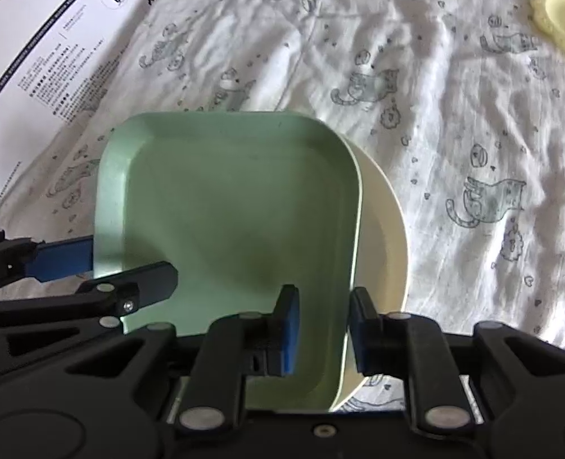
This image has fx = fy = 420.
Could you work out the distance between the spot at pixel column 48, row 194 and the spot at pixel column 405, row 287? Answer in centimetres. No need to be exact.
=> Approximately 29 cm
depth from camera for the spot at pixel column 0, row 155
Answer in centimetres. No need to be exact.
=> Approximately 33 cm
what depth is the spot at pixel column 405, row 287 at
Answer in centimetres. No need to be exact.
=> Approximately 19 cm
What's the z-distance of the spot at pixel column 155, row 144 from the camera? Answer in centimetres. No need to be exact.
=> Approximately 19 cm
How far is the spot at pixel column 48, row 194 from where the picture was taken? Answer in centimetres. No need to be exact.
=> Approximately 31 cm
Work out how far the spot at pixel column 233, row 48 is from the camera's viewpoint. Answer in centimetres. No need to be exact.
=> Approximately 31 cm
